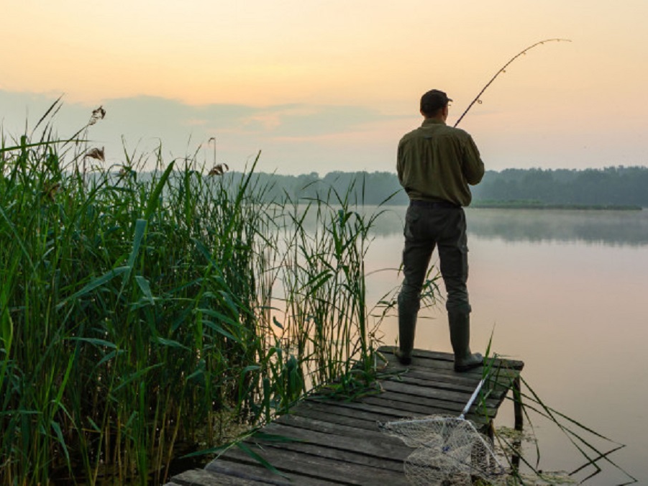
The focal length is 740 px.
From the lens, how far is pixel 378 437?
3.66m

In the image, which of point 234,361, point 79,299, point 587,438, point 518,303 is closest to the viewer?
point 79,299

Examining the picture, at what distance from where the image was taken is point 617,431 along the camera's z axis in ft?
20.9

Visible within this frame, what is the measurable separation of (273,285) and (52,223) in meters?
1.92

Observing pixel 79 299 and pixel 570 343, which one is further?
pixel 570 343

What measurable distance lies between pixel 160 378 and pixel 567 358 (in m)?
7.01

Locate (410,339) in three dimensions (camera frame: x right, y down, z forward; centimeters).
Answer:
(60, 67, 514)

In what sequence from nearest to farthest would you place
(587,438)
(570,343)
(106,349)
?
1. (106,349)
2. (587,438)
3. (570,343)

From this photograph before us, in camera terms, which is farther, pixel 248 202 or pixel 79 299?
pixel 248 202

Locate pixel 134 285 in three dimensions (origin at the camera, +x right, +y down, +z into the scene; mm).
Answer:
(-853, 192, 3291)

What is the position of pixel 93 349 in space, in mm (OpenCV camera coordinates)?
(-1157, 531, 3670)

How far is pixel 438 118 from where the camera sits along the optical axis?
4799 mm

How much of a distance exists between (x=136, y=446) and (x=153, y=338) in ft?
1.57

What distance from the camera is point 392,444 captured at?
3.56m

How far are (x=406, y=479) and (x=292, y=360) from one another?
3.43ft

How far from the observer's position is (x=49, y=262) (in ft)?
9.77

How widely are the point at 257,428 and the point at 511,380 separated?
1882 mm

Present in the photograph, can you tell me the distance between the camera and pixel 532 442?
560cm

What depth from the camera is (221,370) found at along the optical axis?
3.92m

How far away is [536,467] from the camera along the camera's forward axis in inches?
202

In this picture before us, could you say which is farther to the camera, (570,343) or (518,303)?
(518,303)

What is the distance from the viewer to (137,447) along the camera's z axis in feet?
10.7

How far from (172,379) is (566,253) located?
22.5m
